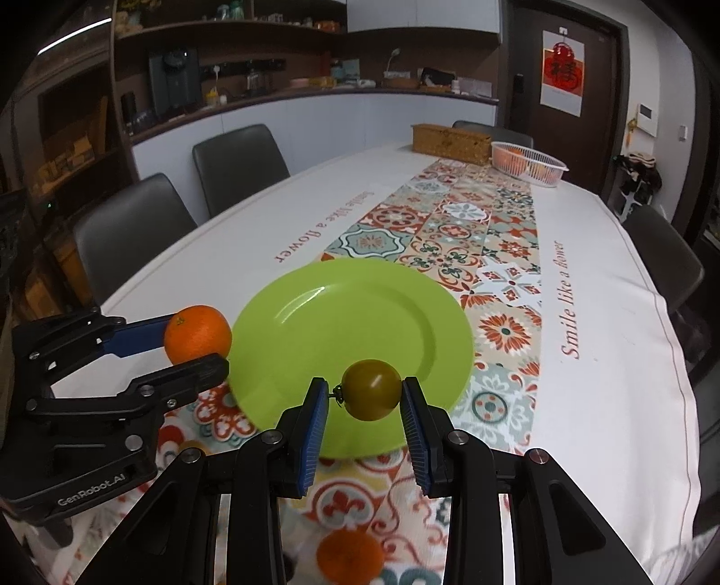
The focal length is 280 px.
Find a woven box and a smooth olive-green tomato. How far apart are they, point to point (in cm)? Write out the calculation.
Woven box: pixel (431, 139), depth ≈ 75.9 cm
Smooth olive-green tomato: pixel (371, 384), depth ≈ 11.5 cm
Difference across the image ≈ 62.3 cm
Depth difference = 75.9 − 11.5 = 64.4 cm
Distance = √(difference across the image² + depth difference²) = √(62.3² + 64.4²) = 89.6 cm
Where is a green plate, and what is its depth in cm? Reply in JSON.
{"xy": [328, 315], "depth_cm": 27.5}
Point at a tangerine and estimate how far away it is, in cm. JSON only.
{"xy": [198, 332], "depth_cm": 12.3}
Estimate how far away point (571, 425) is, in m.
0.179
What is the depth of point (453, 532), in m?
0.047
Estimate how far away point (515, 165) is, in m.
0.636
